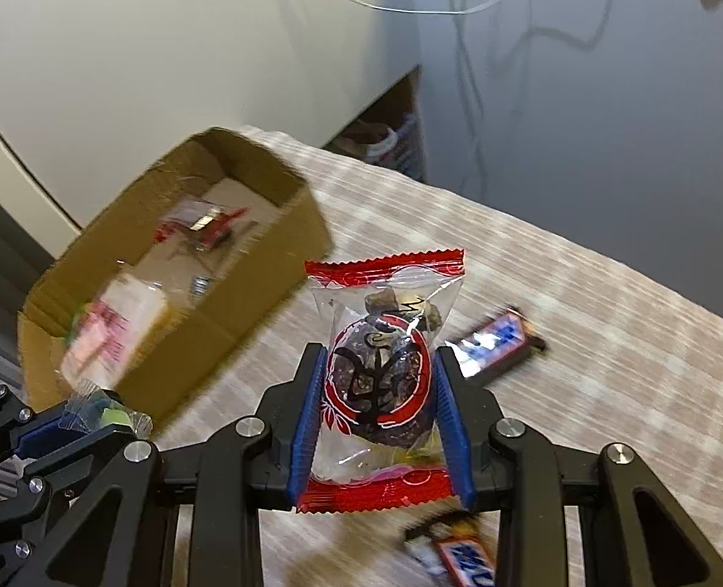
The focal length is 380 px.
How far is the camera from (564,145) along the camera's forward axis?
1.884ft

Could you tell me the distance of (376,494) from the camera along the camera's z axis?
103 mm

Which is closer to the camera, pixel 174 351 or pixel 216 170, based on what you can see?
pixel 174 351

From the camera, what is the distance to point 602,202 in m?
0.605

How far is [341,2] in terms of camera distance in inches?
16.54

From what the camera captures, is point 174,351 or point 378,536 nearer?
point 378,536

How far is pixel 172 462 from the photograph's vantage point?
0.072 metres

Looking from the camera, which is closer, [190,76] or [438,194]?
[438,194]

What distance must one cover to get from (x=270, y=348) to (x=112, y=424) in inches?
5.21

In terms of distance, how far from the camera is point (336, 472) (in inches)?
4.20

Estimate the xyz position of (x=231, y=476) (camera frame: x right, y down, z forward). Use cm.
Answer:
(-2.5, 3.6, 6.5)

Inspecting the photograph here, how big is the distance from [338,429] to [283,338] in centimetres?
14.7

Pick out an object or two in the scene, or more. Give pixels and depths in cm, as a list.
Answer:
- red-edged cake packet [379, 363]: 10.3 cm

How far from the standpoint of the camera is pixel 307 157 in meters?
0.332

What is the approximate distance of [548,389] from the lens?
0.624ft

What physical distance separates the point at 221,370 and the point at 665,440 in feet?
0.932

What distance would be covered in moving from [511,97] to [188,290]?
608mm

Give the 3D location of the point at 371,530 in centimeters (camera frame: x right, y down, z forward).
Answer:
(0.4, 12.8, 17.4)
